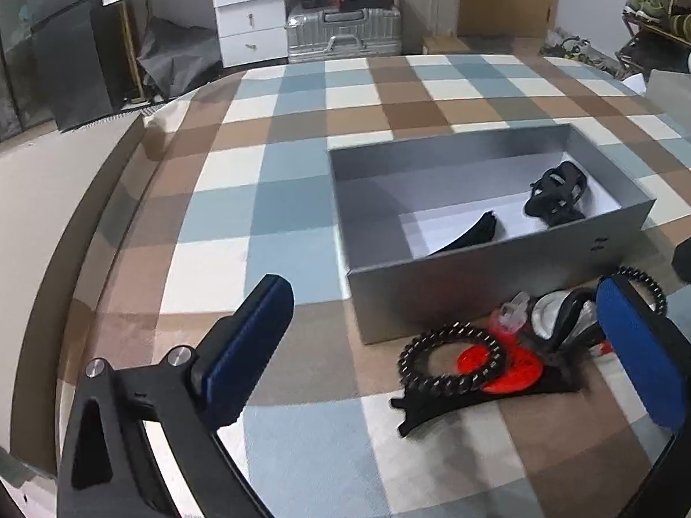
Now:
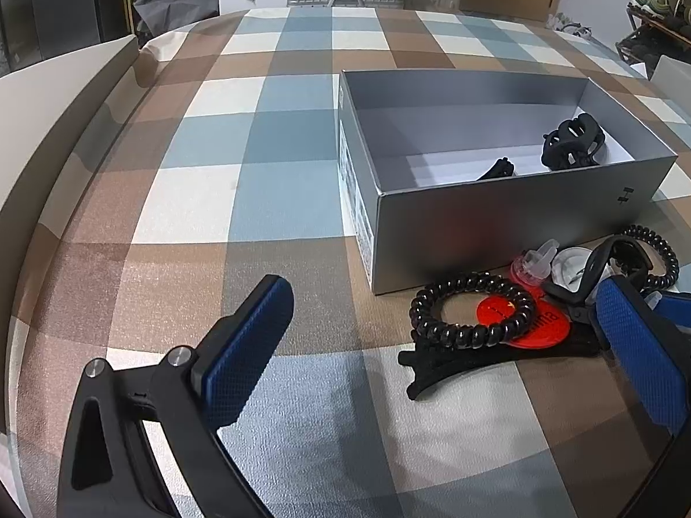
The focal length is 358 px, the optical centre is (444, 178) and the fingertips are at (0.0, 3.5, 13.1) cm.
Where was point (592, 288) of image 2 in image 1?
[567, 334]
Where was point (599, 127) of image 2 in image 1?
[582, 173]
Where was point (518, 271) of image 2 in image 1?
[496, 322]
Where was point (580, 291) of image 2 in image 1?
[553, 338]
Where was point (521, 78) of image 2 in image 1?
[505, 134]
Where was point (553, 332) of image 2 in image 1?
[526, 376]
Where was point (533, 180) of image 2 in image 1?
[506, 245]
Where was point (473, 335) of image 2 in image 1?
[449, 384]
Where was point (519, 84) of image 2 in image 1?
[503, 139]
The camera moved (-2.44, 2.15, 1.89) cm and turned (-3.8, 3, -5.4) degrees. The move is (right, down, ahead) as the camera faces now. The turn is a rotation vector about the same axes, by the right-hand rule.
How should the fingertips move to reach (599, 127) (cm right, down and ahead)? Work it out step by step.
Same point in image 1: (582, 173)
Lens distortion: too large to triangulate
Depth ≈ 23.1 cm
Right of the camera ≈ 10.8 cm
Down from the camera ≈ -3.6 cm
Offset = (right, down, depth) - fingertips = (10.8, -3.6, 23.1) - (0.0, 3.5, 13.1) = (10.8, -7.1, 10.0) cm
Between the fingers? no
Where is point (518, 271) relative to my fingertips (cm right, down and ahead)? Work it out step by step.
Same point in image 1: (496, 322)
Lens distortion: small
Without the rotation = (496, 322) rotated by (3.8, -3, 5.4) degrees = (464, 298)
Disparity in x = 464 - 518 = -54 px
Pixels from centre = 464 - 444 = 20 px
Depth = (focal length * move right - pixels from centre * move ahead) / disparity = (358 * (-2.44) - 20 * 1.89) / (-54) = (-873.52 - 37.8) / (-54) = -911.32 / (-54) = 16.9 cm
Right of the camera ≈ 3.7 cm
Down from the camera ≈ 4.6 cm
Offset = (right, down, depth) - fingertips = (3.7, 4.6, 16.9) - (0.0, 3.5, 13.1) = (3.7, 1.1, 3.8) cm
Between the fingers? no
